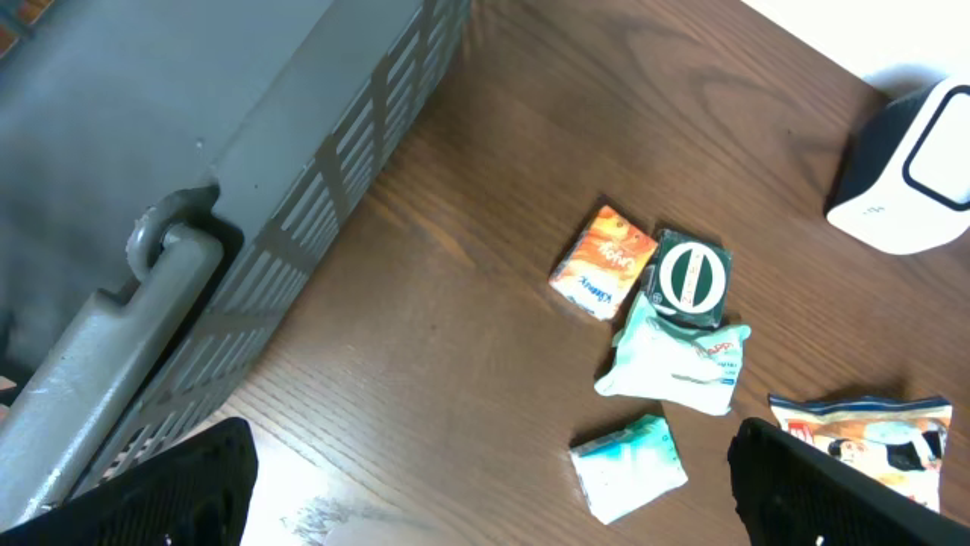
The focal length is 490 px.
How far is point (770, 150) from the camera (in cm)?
44.3
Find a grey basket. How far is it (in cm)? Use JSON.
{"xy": [297, 150], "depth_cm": 10.9}
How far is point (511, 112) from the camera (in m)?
0.41
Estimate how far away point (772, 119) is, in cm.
44.8
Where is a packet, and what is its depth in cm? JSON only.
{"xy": [675, 363], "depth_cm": 36.5}
